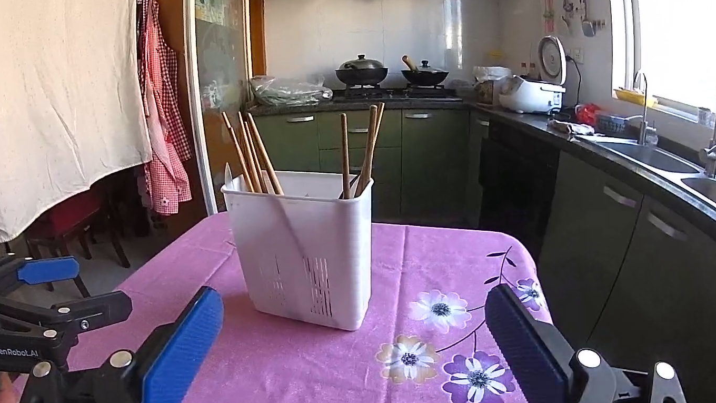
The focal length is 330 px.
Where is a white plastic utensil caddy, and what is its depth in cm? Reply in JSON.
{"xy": [304, 243], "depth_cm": 29.5}
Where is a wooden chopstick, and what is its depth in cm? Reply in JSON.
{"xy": [246, 176], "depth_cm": 33.4}
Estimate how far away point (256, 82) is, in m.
1.753
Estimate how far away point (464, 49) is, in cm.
209.2
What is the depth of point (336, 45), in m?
2.081
